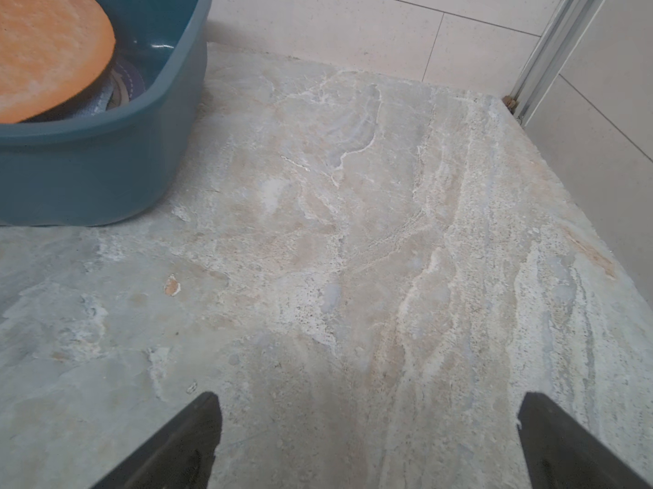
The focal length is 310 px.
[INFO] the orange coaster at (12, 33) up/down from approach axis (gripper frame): Up by 4.0 in.
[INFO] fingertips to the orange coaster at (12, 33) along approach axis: 5.6 in.
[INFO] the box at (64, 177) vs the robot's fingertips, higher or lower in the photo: Higher.
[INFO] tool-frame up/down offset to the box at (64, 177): Up by 1.7 in.
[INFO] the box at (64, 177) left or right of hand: Left.
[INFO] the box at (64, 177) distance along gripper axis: 3.0 in.
